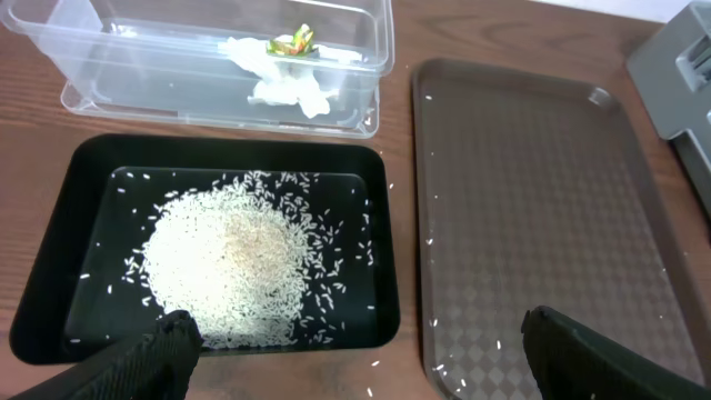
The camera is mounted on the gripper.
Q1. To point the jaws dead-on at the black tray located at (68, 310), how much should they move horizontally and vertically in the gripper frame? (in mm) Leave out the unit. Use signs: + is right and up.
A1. -228, -129

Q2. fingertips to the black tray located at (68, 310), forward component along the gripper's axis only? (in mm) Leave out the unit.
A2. 143

